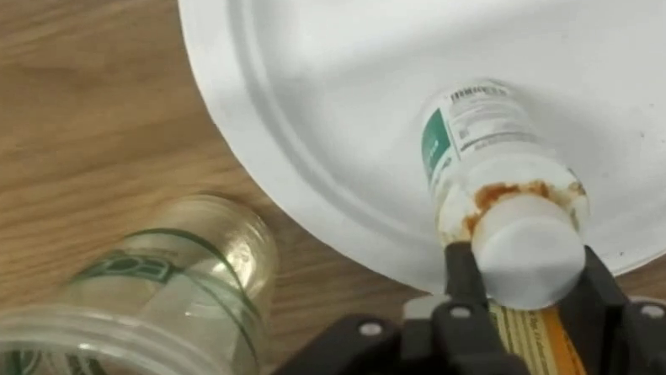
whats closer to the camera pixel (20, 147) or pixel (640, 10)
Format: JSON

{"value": "pixel (640, 10)"}

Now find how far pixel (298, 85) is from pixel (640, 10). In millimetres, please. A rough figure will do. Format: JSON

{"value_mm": 122}

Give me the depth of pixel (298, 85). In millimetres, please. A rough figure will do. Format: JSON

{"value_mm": 224}

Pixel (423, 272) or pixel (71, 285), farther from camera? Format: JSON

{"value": "pixel (423, 272)"}

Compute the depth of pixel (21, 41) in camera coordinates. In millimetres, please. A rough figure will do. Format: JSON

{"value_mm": 241}

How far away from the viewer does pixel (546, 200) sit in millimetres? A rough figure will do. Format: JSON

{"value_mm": 152}

